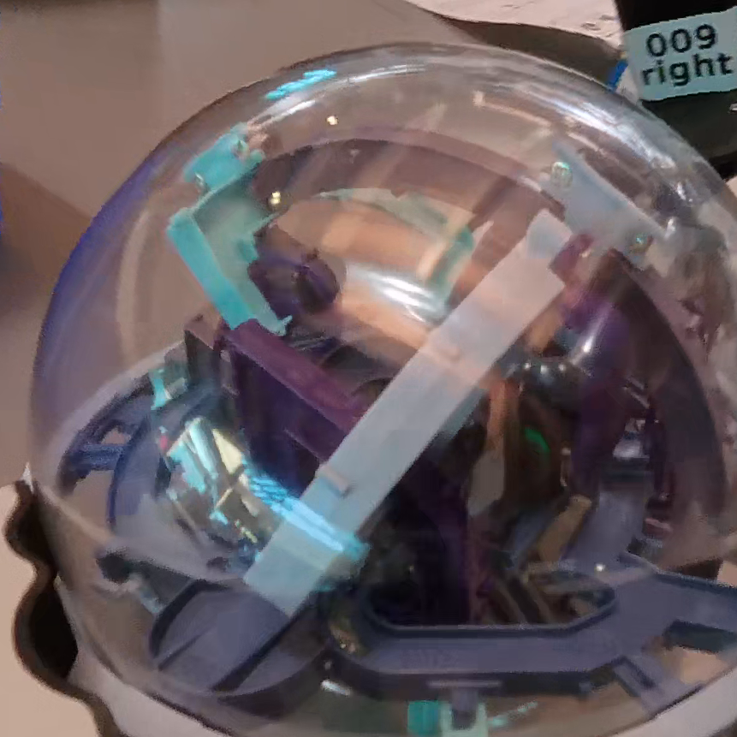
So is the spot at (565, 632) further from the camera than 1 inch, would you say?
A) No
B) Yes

B

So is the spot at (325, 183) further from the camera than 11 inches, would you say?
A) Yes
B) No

B

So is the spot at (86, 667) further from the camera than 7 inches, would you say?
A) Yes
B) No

B

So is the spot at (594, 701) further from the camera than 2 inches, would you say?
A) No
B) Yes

B

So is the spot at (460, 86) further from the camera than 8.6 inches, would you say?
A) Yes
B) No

B

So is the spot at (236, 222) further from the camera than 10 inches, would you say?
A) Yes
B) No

B

